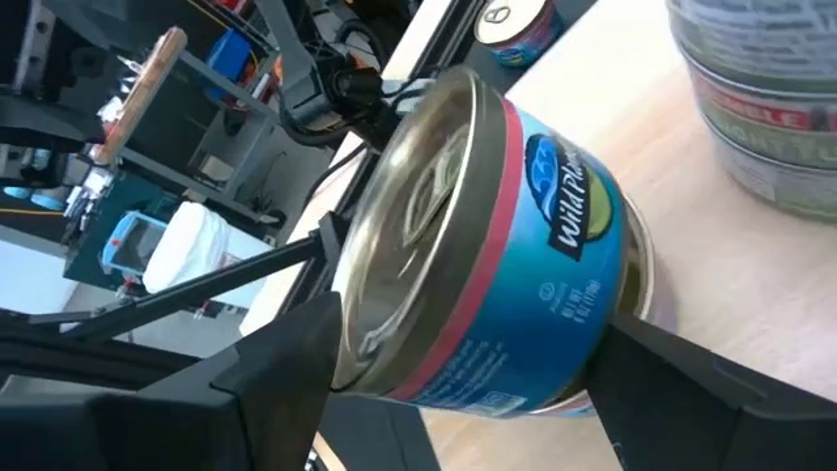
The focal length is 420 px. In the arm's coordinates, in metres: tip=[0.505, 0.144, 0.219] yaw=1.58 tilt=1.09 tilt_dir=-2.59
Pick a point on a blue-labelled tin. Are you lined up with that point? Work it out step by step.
Blue-labelled tin: pixel (491, 242)
Spot straight below the gripper: (589, 356)
Error right in the picture ≈ 0.028 m (as if seen from straight overhead; perspective puts the point's pixel left of the landing spot)
Error up in the picture ≈ 0.000 m
Picture right, in the arm's axes = (cos(yaw), sin(yaw)) = (cos(1.58), sin(1.58)) = (-0.009, 1.000)
Picture up, in the arm's axes = (-sin(yaw), cos(yaw)) = (-1.000, -0.009)
Move = error right × picture right + error up × picture up = 0.028 × (-0.009, 1.000) + 0.000 × (-1.000, -0.009) = (0.000, 0.028) m
Target = tip + move = (0.505, 0.144) + (0.000, 0.028) = (0.505, 0.172) m
Length of the move = √(0.000² + 0.028²) = 0.028 m
Lined up (within 0.02 m)? 0.028 ≥ 0.02, so no
